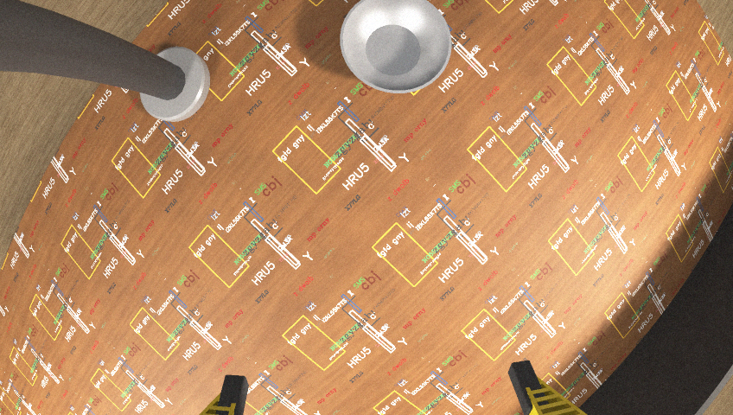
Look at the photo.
depth of the bowl at (396, 44)
A) 0.402 meters B) 0.877 meters
A
How far is pixel (386, 215) from where the picture was taken?
A) 0.858 meters B) 0.426 meters
B
Depth reading at pixel (287, 127)?
A) 0.412 meters B) 0.269 meters
A
How far apart are pixel (287, 127) and the bowl at (396, 44) in real space, point to point?
A) 0.156 meters B) 0.222 meters
A
Is the camera more than 0.2 meters away from pixel (654, 271)?
A) Yes B) No
A
How far is pixel (654, 271) to pixel (386, 215)?
A) 0.422 meters B) 0.196 meters
A
I'd like the distance from the camera to pixel (149, 258).
A) 0.781 meters B) 0.423 meters
B
Determine whether pixel (160, 293) is located at a distance greater than 0.3 meters from the camera.
A) Yes B) No
A
